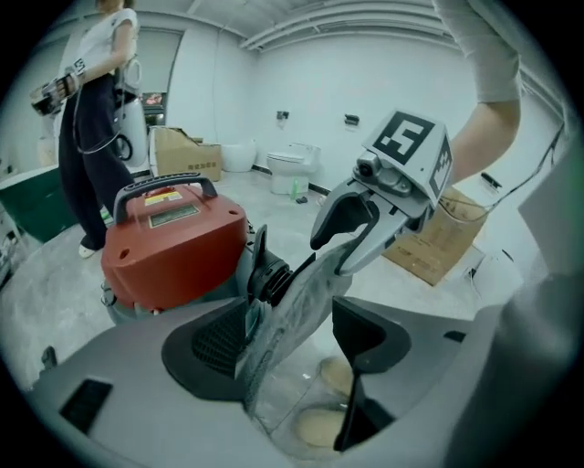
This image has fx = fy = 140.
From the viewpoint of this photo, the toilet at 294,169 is 1.50 m away.
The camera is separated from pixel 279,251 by 0.78 m.
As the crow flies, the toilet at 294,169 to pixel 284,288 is 1.57 m.
